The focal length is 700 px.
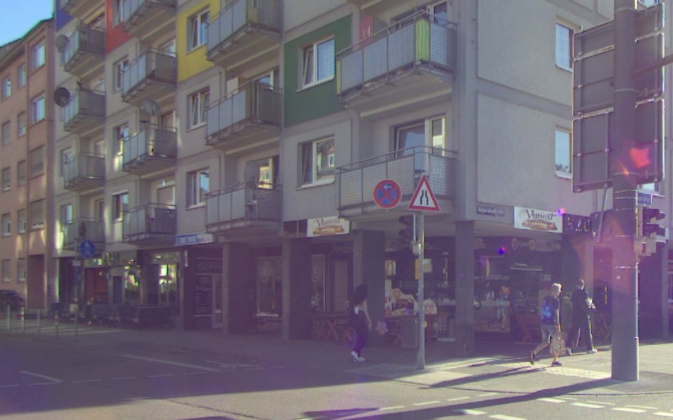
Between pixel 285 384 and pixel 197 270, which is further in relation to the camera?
pixel 197 270

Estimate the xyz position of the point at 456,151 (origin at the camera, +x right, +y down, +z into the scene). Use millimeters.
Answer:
(2774, -1296, 16115)

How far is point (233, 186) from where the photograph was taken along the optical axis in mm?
25096

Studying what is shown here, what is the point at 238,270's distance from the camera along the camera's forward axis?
24893mm

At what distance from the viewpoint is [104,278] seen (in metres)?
37.3

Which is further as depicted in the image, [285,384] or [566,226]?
[566,226]

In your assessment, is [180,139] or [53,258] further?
[53,258]

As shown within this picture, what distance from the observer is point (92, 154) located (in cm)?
3386

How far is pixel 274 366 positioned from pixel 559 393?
6.82 metres

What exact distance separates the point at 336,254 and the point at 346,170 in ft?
21.9

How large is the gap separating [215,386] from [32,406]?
9.33 feet

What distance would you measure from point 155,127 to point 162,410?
63.9 ft

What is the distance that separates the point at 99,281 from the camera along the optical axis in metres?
37.0

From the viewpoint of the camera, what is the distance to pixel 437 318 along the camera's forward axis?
74.8 ft

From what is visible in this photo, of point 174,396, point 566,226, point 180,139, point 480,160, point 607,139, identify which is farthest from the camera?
point 180,139

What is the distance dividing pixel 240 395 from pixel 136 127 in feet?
73.1

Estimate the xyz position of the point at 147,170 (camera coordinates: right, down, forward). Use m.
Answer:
(-7.60, -1.46, 30.32)

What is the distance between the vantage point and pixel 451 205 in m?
16.0

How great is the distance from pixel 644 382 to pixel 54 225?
34.6 meters

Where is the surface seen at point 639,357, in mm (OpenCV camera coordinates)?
(6844, 3194, 14913)

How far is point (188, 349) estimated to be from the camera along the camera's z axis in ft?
66.7

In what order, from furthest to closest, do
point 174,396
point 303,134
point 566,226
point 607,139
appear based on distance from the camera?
point 303,134 → point 566,226 → point 607,139 → point 174,396

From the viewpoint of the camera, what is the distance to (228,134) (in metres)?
23.4
